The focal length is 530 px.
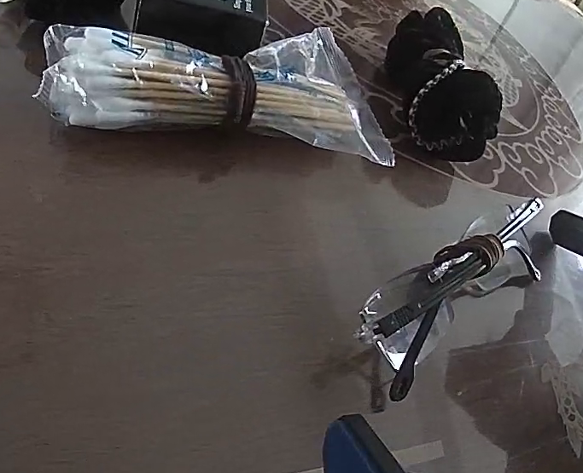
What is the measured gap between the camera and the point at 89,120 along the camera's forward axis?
6.91 inches

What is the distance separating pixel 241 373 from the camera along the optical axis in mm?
154

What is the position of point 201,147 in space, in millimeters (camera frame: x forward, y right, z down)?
(204, -34, -35)

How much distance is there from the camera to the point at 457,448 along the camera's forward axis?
169 mm

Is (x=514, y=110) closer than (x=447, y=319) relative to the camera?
No

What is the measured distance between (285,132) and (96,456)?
0.461ft

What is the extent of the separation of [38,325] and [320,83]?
14.8cm

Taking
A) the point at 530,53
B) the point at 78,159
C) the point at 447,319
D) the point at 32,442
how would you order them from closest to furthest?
the point at 32,442, the point at 78,159, the point at 447,319, the point at 530,53

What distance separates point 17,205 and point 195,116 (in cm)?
7.4

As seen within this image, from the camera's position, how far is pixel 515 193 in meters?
0.28

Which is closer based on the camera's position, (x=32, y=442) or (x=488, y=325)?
(x=32, y=442)

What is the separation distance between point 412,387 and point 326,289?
0.05 m

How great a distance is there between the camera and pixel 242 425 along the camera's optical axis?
0.14 m

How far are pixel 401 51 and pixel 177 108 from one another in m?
0.15

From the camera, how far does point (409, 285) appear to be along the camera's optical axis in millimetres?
189

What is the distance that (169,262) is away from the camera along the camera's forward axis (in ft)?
0.55

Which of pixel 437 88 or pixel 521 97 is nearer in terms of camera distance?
pixel 437 88

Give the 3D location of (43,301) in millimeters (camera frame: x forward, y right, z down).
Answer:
(141, -72, 19)

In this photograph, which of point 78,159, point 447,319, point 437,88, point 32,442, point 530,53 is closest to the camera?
point 32,442

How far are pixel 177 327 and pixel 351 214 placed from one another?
9.1 cm

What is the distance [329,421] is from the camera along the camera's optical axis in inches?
6.14

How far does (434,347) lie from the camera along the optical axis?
0.625 ft

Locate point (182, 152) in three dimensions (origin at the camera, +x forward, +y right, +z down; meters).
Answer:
(0.199, -0.041, -0.033)
